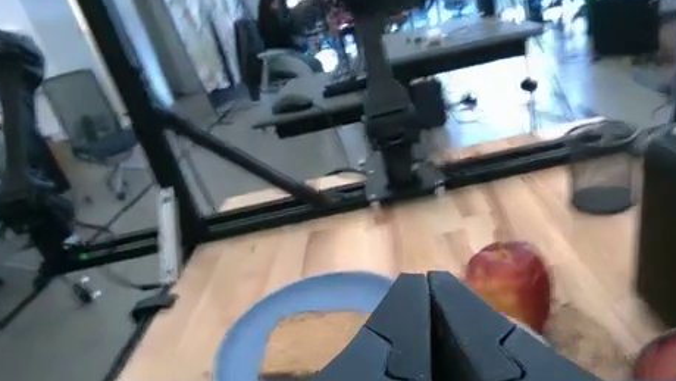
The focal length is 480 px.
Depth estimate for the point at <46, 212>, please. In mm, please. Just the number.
812

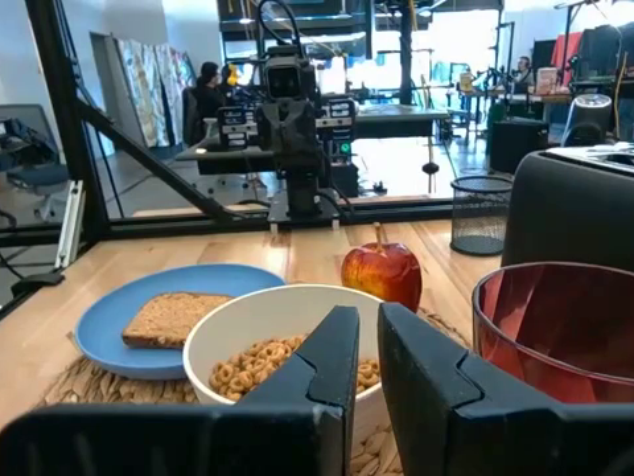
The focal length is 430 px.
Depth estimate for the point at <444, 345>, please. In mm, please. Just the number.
76

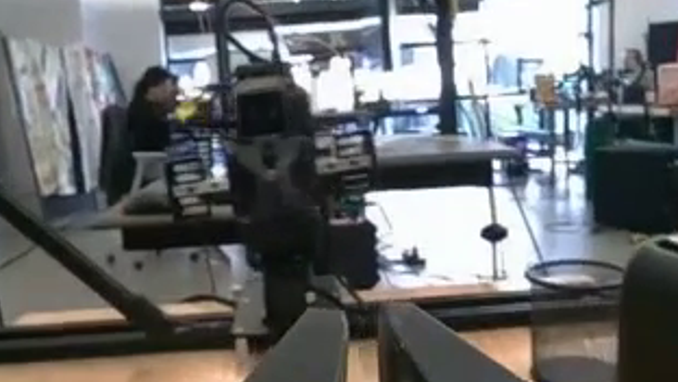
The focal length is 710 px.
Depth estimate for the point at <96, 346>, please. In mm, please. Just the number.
755

